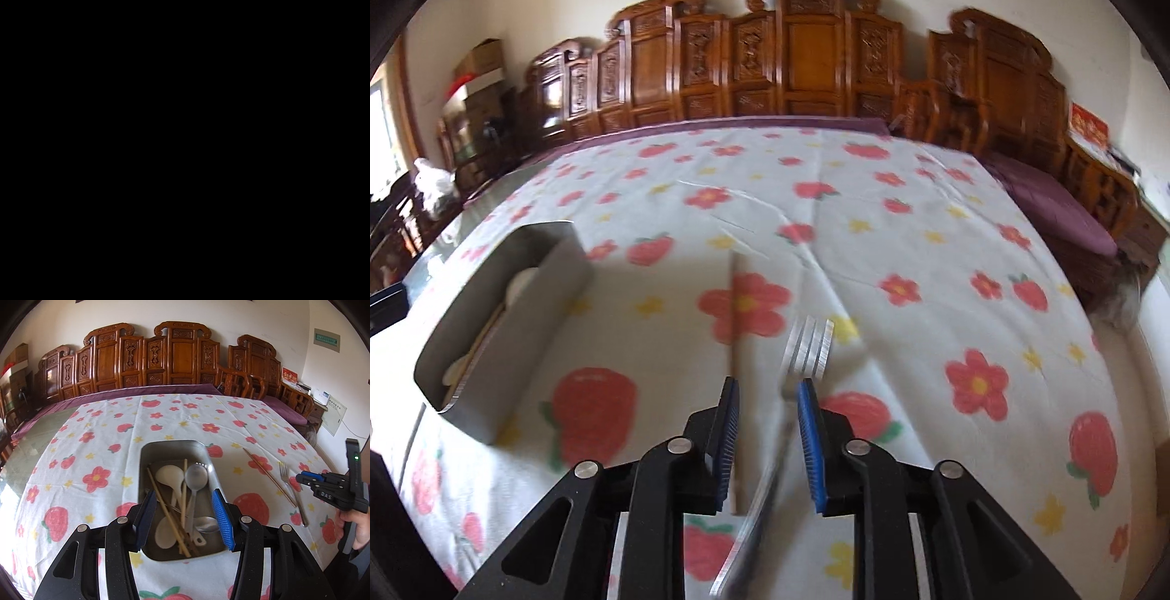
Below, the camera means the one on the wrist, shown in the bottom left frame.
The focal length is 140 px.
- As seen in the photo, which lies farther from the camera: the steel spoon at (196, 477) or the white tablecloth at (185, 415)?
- The white tablecloth.
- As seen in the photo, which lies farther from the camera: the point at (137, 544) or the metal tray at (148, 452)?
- The metal tray at (148, 452).
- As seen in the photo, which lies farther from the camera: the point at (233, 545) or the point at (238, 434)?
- The point at (238, 434).
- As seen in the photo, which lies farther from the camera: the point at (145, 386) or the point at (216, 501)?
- The point at (145, 386).
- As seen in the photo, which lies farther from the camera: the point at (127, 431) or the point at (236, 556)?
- The point at (127, 431).
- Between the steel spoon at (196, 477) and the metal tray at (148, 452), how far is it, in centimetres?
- 10.4 cm.
